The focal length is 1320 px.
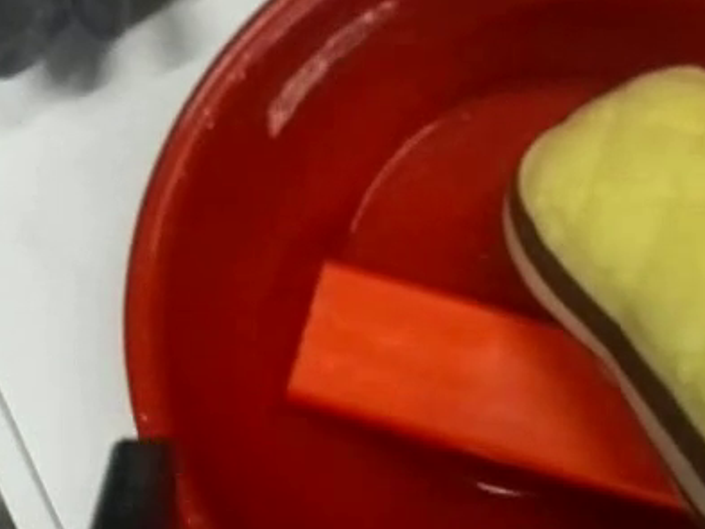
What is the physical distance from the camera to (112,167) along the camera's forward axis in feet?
0.943

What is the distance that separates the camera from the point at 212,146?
237 mm

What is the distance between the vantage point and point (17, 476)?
29.6 centimetres

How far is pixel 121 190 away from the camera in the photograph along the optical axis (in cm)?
28.8

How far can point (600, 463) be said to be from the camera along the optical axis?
259 millimetres

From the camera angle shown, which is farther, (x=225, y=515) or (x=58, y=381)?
(x=58, y=381)

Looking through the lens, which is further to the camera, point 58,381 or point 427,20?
point 58,381

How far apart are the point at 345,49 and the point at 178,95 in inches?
2.10

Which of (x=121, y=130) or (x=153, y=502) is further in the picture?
(x=121, y=130)

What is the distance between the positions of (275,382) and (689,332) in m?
0.086

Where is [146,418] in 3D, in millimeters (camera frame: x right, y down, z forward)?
(-38, 28, 239)

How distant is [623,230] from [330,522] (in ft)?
0.282

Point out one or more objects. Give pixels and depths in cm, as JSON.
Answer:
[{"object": "orange block", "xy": [467, 379], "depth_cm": 26.3}]

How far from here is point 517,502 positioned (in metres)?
0.282

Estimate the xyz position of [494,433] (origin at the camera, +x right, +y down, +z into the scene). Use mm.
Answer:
(28, 34, 261)

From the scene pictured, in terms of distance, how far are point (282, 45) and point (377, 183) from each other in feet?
0.182

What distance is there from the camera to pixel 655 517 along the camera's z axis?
27.6cm

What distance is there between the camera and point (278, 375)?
27.0 cm
